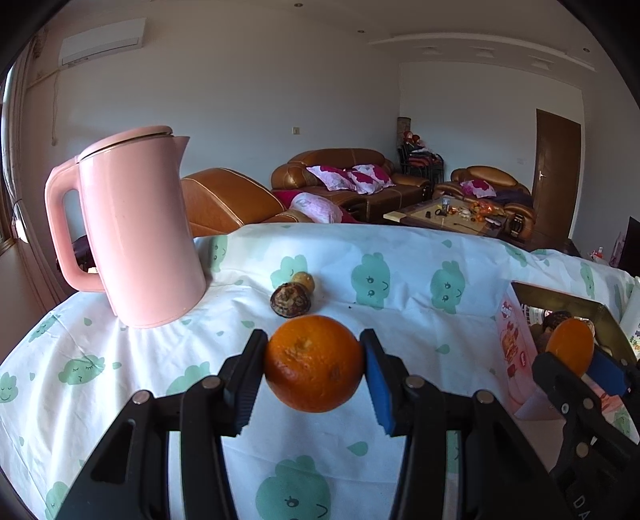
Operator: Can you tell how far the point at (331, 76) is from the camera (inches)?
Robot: 96.7
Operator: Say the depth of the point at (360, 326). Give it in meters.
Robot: 0.236
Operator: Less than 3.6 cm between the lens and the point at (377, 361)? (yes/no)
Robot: No
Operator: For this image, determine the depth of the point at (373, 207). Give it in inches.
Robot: 88.0
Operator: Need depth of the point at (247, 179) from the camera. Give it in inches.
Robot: 45.5
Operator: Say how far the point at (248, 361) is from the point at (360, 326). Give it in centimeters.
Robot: 16.4
